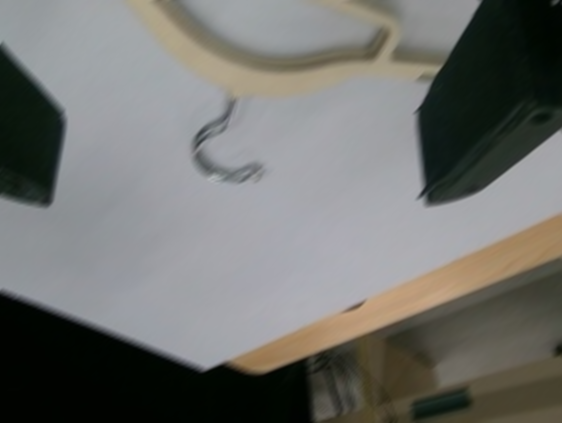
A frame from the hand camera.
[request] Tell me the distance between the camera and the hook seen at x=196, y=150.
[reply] 0.299 m.
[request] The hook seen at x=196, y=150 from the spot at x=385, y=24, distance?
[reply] 0.153 m.
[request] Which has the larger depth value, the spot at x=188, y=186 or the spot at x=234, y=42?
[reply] The spot at x=188, y=186.
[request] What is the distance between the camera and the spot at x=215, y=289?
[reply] 0.438 m.
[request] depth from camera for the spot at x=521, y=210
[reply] 0.337 m.
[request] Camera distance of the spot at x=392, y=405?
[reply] 1.475 m.
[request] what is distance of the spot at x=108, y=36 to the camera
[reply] 0.241 m.
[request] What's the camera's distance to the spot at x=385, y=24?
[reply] 0.228 m.
